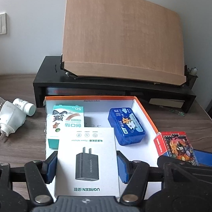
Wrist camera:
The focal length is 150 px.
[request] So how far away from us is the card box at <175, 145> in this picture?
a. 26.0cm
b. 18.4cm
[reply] b. 18.4cm
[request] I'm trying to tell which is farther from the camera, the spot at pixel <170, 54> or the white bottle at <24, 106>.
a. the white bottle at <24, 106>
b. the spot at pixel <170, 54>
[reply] b. the spot at pixel <170, 54>
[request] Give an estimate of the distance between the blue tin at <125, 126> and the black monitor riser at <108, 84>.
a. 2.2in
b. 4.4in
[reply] b. 4.4in
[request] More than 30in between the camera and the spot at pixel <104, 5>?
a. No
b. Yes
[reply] a. No
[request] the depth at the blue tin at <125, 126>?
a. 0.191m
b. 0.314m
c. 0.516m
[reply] b. 0.314m
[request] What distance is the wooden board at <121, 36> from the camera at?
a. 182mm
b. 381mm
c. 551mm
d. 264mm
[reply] b. 381mm
